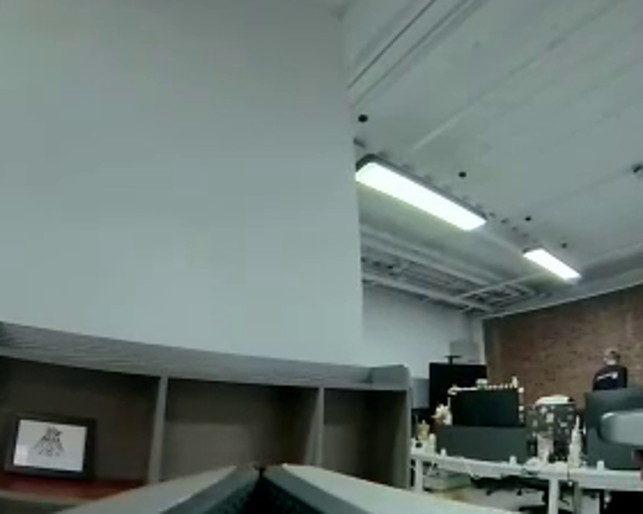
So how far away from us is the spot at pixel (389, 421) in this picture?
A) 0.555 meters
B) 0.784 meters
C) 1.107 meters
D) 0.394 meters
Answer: B
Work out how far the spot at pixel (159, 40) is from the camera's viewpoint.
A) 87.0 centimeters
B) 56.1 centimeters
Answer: A
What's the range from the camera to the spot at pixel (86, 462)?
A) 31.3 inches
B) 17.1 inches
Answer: B
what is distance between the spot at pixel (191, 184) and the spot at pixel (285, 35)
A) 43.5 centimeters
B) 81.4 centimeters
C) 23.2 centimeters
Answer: B
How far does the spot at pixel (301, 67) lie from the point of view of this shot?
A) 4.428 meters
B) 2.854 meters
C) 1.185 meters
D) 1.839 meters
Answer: C
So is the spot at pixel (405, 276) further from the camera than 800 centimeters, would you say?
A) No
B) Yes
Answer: A
